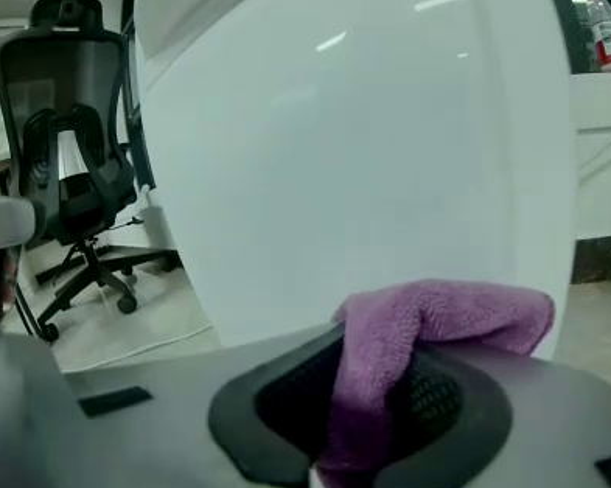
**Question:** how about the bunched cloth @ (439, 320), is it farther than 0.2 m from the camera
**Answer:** no

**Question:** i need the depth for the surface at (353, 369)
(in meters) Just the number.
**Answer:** 0.088

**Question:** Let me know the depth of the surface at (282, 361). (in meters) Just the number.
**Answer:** 0.083

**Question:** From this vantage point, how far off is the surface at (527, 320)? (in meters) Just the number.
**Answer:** 0.070

